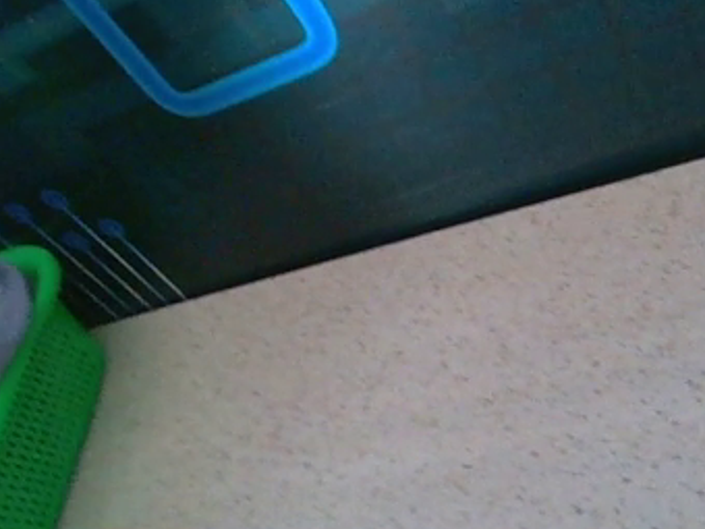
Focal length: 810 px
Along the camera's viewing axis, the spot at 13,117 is 55.5 centimeters out.
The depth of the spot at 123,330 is 69.1 centimeters.
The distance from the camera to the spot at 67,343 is 61.5 centimeters.
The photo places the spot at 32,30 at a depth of 50.1 centimeters.
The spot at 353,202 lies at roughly 57.1 centimeters from the camera.
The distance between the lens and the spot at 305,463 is 49.9 centimeters.
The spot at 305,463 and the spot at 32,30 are 30.0 centimeters apart.
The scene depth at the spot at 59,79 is 52.6 centimeters.
